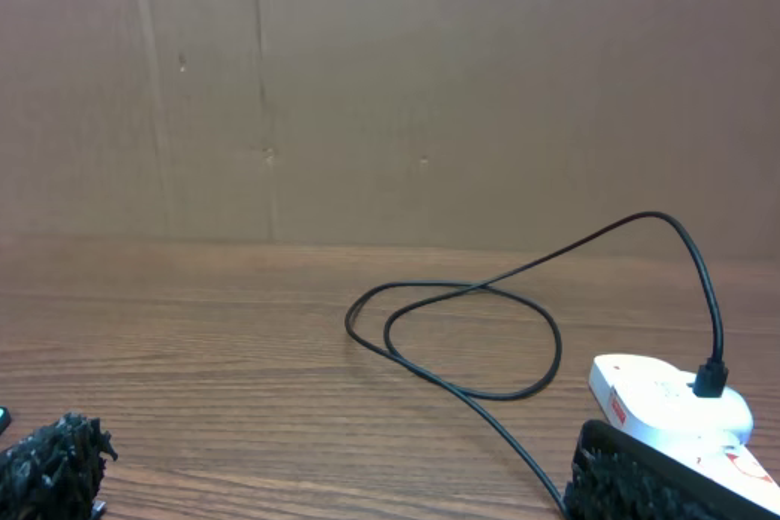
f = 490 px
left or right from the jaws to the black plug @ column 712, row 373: right
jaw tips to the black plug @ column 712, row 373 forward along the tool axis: 15.6 centimeters
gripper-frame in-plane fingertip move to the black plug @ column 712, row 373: 21.3 centimeters to the right and 10.0 centimeters down
